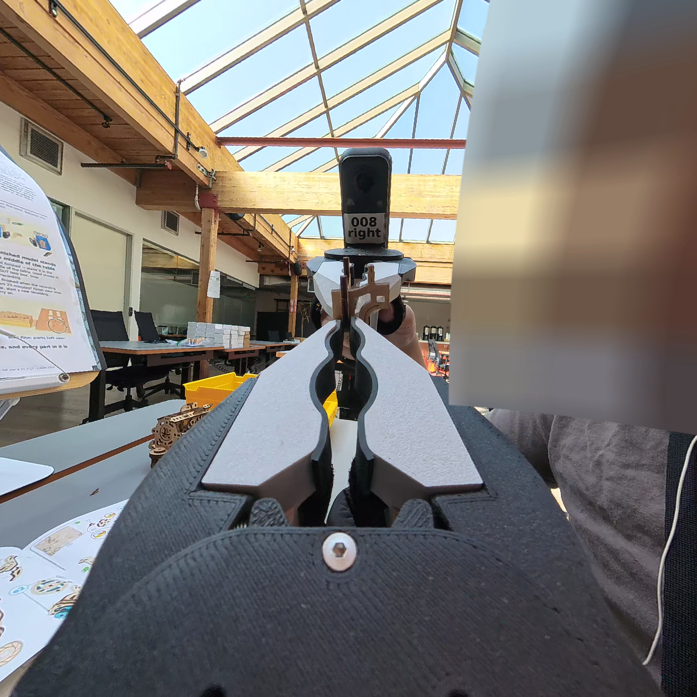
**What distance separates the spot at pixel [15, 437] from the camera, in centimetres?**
203.0 centimetres

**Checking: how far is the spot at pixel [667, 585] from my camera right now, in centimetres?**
19.5 centimetres

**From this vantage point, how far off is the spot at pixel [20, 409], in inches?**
106.1 inches

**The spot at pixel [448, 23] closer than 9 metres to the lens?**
yes

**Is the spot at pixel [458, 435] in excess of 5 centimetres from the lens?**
yes

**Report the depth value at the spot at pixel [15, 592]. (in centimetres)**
21.8 centimetres

